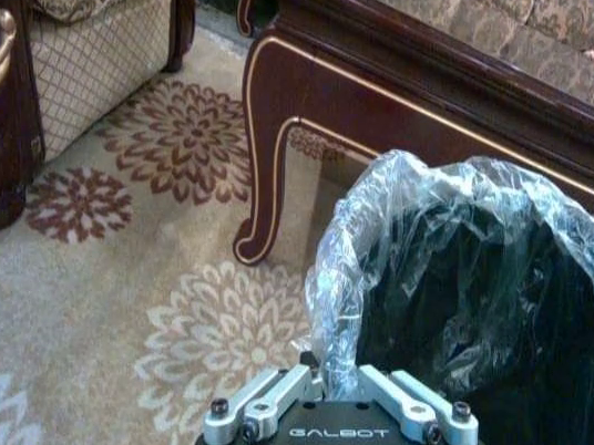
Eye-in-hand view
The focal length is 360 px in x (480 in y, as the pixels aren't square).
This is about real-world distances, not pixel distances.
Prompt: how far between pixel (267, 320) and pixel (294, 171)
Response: Roughly 50.8 cm.

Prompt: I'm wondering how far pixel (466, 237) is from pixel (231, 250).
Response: Roughly 73.4 cm.

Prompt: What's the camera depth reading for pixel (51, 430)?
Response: Roughly 54.7 cm.

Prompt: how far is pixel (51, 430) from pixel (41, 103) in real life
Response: Roughly 50.2 cm.

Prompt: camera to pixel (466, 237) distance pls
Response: Roughly 21.1 cm.

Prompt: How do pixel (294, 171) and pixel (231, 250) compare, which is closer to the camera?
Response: Pixel (231, 250).

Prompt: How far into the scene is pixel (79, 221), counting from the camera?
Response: Roughly 81.9 cm.

